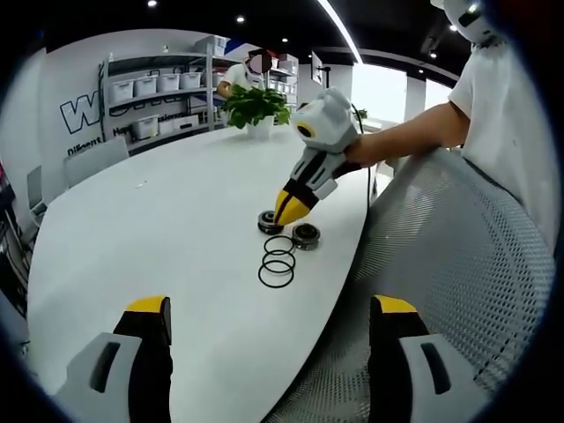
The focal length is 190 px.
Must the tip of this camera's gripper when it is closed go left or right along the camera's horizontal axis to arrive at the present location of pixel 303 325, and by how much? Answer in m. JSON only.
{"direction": "right", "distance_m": 0.023}

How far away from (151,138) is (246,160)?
6.400 feet

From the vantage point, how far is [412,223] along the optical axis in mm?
212

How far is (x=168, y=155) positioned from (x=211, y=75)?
207.6 centimetres

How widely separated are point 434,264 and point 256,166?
1.678 ft

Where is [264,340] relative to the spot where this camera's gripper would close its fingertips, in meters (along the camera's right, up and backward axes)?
(-0.017, -0.066, -0.039)

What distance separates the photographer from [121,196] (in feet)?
1.310

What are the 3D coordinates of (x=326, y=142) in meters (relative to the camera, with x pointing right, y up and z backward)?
(0.062, 0.093, -0.222)

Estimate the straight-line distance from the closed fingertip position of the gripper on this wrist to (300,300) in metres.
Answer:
0.091

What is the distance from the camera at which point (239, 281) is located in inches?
8.47

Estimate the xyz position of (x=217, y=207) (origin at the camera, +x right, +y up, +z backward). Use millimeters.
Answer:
(-120, 14, -354)

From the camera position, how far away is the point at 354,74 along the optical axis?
394.7 centimetres

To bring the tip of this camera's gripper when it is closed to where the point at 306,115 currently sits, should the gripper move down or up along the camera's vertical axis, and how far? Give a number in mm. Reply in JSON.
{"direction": "up", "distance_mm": 182}

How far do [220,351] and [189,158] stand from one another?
0.699 meters

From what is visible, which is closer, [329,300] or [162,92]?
[329,300]

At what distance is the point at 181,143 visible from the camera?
3.104 feet

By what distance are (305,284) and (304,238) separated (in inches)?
2.67

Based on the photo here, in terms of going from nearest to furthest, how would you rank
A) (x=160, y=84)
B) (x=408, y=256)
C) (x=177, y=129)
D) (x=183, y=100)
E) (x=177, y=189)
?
1. (x=408, y=256)
2. (x=177, y=189)
3. (x=160, y=84)
4. (x=177, y=129)
5. (x=183, y=100)

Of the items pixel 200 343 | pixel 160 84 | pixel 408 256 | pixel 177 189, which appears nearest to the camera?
pixel 200 343

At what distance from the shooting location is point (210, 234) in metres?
0.286

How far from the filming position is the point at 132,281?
0.630 feet

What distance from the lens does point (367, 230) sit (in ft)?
1.053

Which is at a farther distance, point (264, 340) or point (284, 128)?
point (284, 128)

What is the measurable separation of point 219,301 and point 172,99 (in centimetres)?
301.9

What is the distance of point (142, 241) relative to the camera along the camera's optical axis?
0.260m

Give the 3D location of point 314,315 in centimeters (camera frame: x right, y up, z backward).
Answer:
(3.9, -10.9, -17.8)
